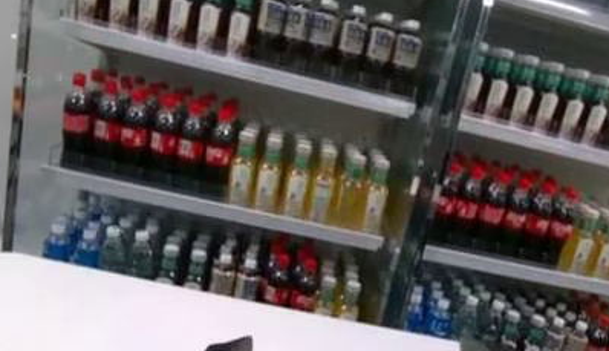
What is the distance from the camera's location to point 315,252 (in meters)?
1.512

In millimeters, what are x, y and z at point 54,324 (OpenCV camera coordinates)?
(-243, 144, 489)

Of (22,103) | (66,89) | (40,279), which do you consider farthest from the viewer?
(66,89)

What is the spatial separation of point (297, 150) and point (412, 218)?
34.4 centimetres

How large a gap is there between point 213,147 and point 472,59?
674 mm

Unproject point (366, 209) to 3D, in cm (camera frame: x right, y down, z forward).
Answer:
(16.8, 9.2, 135.3)

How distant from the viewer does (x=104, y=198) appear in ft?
5.169

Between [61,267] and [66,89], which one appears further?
[66,89]

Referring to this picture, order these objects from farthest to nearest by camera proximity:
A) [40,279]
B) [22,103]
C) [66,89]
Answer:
1. [66,89]
2. [22,103]
3. [40,279]

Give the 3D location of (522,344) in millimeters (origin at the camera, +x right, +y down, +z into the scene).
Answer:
(642, 493, 1412)

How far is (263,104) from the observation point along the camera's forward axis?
1606 millimetres

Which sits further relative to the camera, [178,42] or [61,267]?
[178,42]

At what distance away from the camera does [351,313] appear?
137.3cm

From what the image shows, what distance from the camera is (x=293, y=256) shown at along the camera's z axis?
144.4 cm

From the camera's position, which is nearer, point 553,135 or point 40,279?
point 40,279

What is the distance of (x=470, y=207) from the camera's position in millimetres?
1366

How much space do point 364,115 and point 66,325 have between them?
48.81 inches

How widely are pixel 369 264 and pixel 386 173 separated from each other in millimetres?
265

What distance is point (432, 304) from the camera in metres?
1.419

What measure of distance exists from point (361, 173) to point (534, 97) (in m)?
0.524

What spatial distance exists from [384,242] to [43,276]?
3.008ft

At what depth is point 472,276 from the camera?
1.585 meters

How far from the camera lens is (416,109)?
1320 millimetres
